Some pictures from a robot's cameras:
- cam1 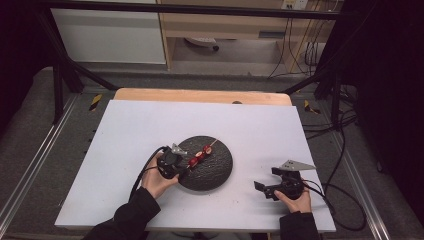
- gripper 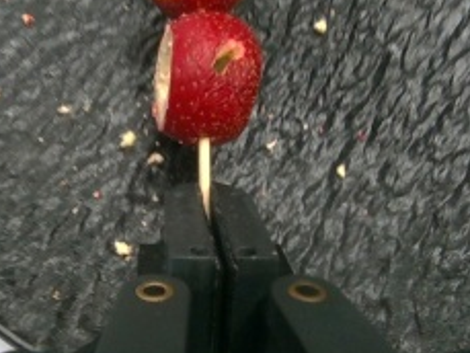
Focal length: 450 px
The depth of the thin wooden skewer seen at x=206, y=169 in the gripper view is 99 mm.
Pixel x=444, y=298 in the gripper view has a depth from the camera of 120 mm.
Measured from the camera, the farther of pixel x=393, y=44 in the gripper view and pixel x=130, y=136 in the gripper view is pixel x=393, y=44 in the gripper view.
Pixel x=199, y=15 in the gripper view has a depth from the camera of 90 mm.
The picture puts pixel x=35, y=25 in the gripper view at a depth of 126 mm.
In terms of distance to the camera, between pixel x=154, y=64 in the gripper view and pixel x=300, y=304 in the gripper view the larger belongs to pixel x=154, y=64 in the gripper view.
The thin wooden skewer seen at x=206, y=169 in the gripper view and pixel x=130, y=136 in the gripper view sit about 36 mm from each other.
